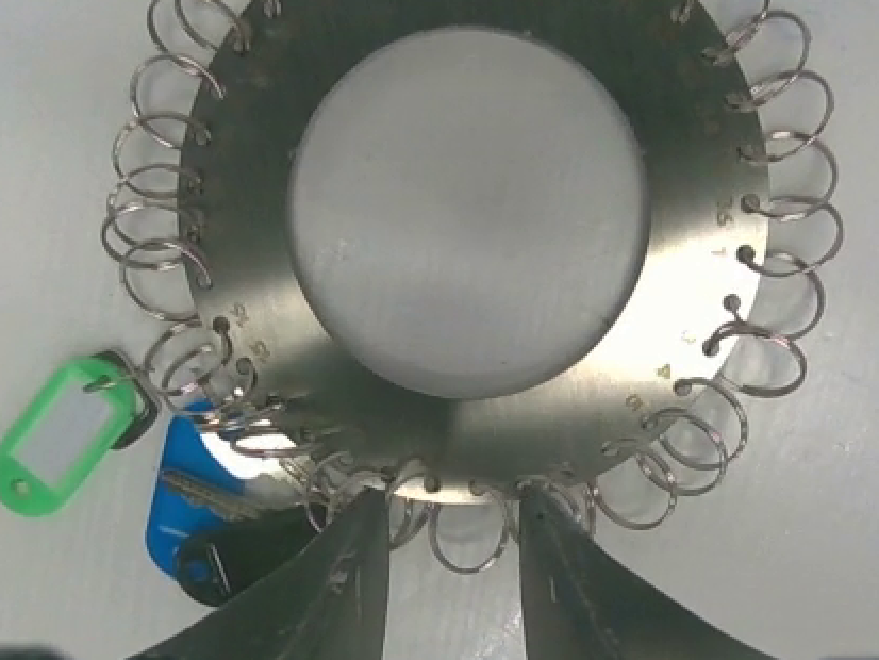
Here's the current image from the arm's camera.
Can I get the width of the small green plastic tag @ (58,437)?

around 23 mm

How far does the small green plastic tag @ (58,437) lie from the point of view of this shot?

around 216 mm

